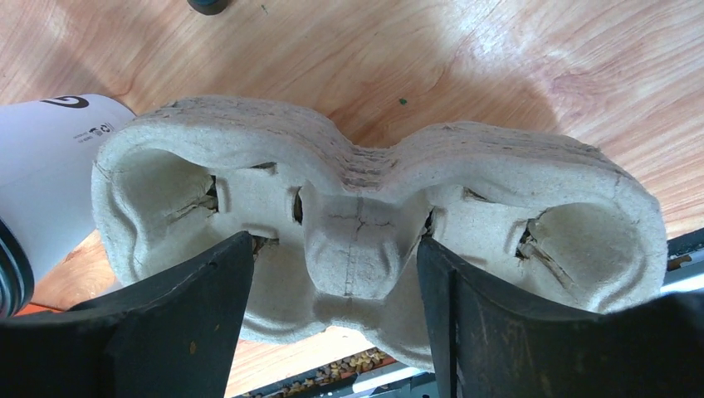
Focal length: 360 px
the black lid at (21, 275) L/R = left
